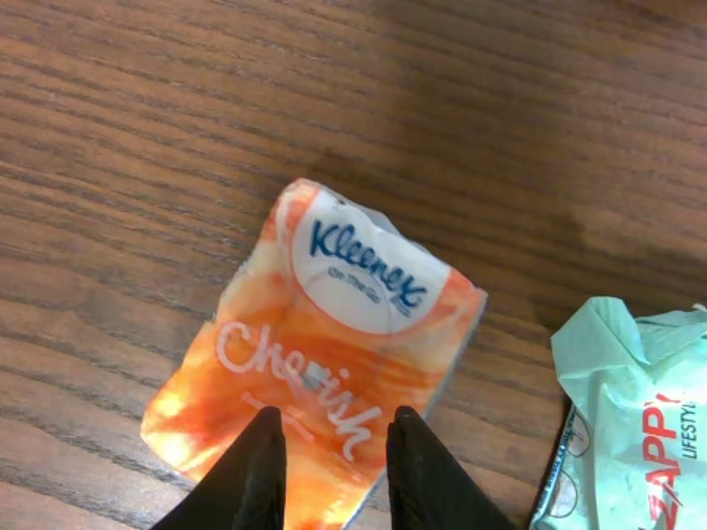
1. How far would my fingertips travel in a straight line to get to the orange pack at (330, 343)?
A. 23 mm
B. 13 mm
A. 23 mm
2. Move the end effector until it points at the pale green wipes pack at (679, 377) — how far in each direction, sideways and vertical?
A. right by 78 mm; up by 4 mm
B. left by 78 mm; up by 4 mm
A. right by 78 mm; up by 4 mm
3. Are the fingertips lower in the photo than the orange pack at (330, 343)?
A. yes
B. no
A. yes
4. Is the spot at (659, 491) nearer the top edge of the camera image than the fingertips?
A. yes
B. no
B. no
